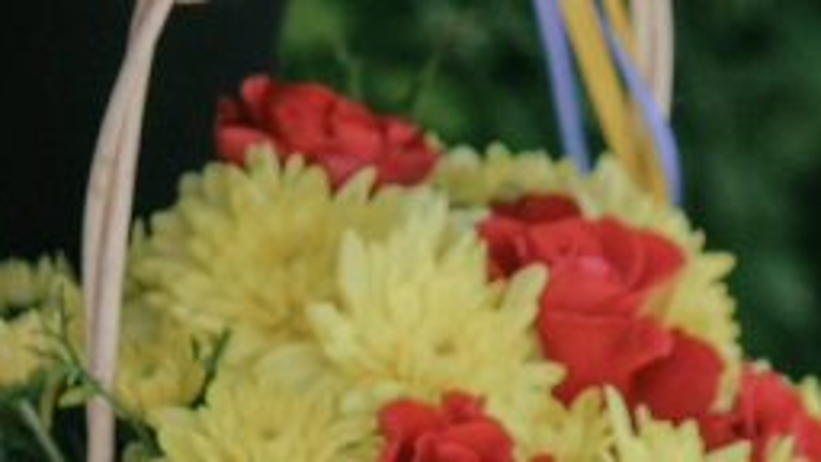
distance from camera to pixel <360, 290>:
88.4 cm
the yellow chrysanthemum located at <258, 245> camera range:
90.3 cm
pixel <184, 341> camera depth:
90.2 cm
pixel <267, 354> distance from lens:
89.6 cm
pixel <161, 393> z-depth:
89.2 cm
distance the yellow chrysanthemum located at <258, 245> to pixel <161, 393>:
4.6 cm
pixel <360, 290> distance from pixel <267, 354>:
3.0 cm
